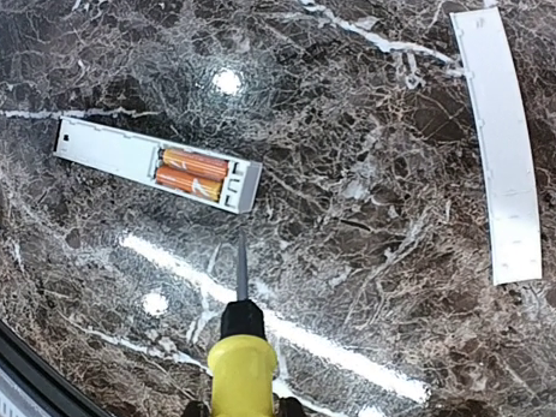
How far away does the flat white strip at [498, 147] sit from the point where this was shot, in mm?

198 millimetres.

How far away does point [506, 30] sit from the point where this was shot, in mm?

193 millimetres.

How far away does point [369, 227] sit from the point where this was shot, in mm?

224 millimetres.

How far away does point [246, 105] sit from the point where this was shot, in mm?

241 millimetres.

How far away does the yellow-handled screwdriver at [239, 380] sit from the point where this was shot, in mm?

93 millimetres.

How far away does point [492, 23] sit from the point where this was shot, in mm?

192 millimetres.

